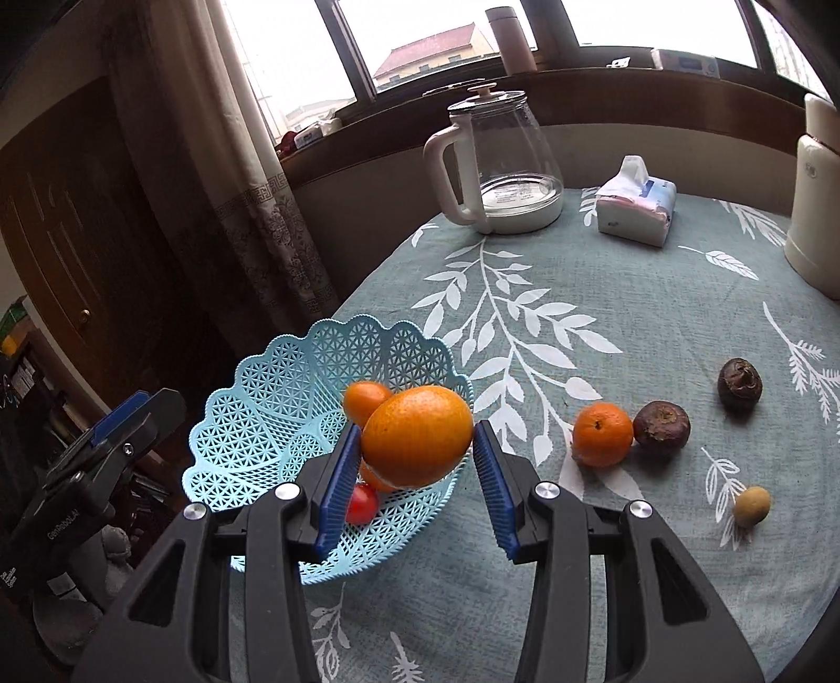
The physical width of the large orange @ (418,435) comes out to 0.043 m.
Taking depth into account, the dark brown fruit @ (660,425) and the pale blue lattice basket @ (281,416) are 0.292 m apart.
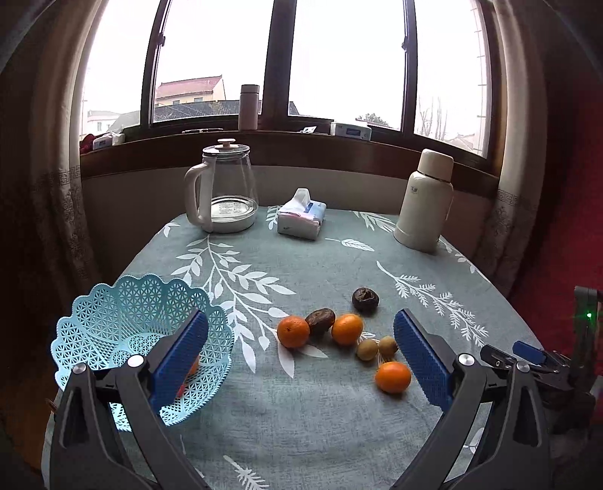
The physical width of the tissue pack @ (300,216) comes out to 0.099 m.
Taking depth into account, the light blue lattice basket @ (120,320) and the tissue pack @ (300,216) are 0.402 m apart.
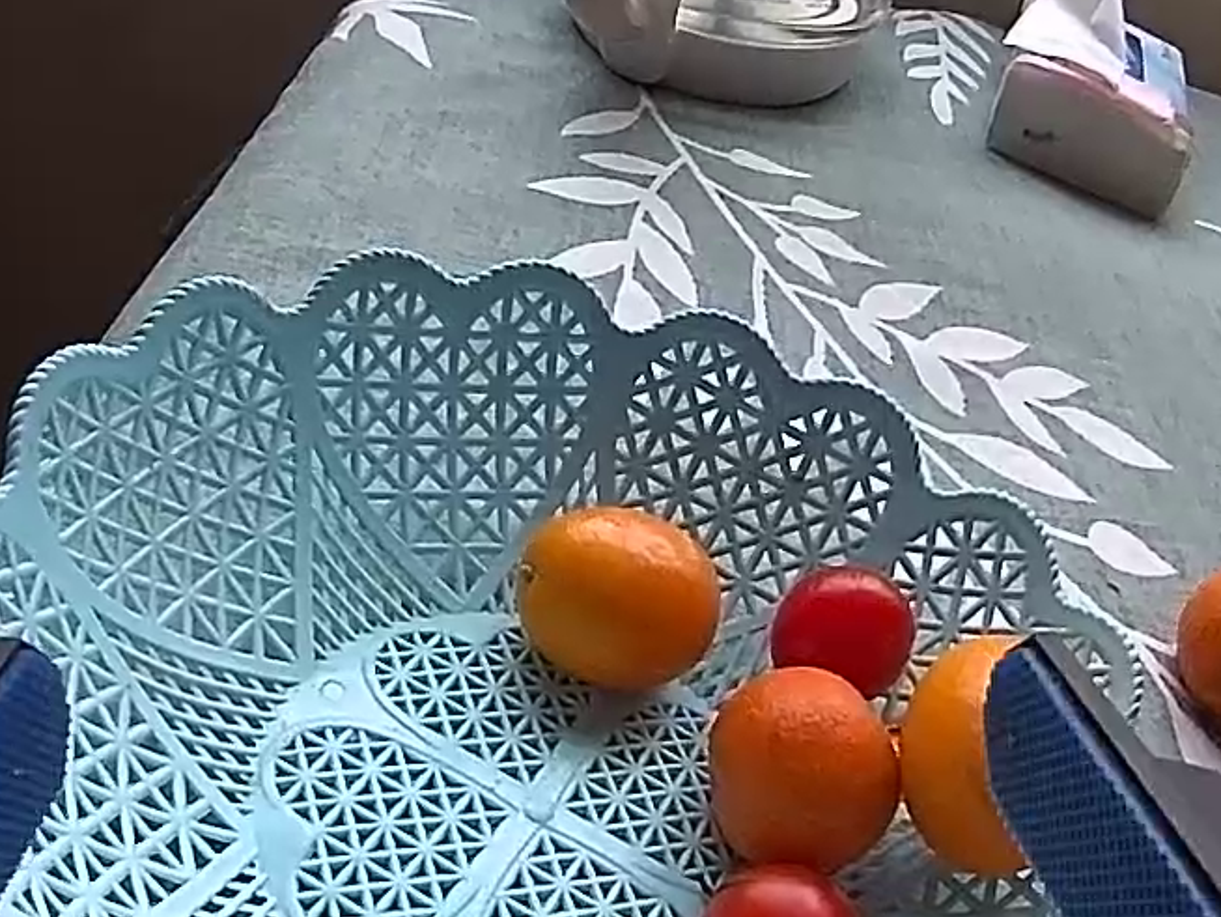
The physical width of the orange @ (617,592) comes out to 0.041 m.
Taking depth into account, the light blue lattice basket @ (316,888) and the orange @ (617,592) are 0.081 m apart.
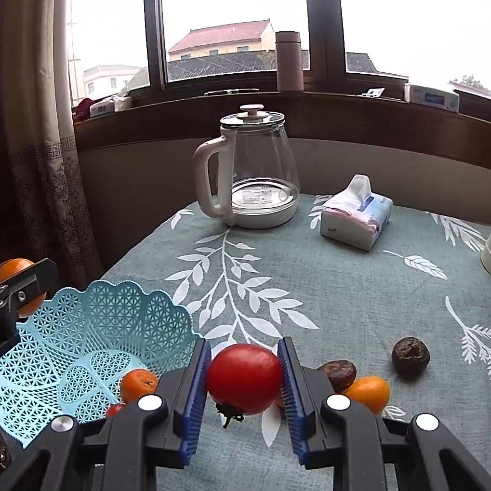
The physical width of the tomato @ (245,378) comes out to 0.027 m.
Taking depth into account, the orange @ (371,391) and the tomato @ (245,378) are 0.176 m apart.
